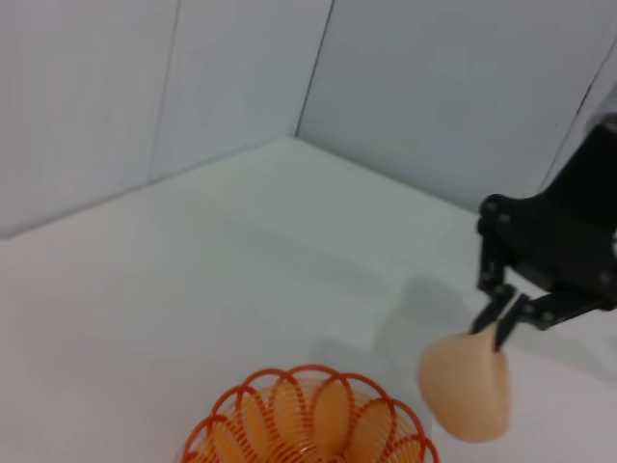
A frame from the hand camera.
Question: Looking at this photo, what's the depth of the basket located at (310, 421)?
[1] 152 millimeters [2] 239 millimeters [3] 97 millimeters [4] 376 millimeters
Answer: 4

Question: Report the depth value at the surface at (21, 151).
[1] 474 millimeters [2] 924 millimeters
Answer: 1

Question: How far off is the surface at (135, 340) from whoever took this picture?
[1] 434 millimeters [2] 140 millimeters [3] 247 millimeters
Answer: 1

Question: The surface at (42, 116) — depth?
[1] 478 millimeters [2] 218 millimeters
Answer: 1

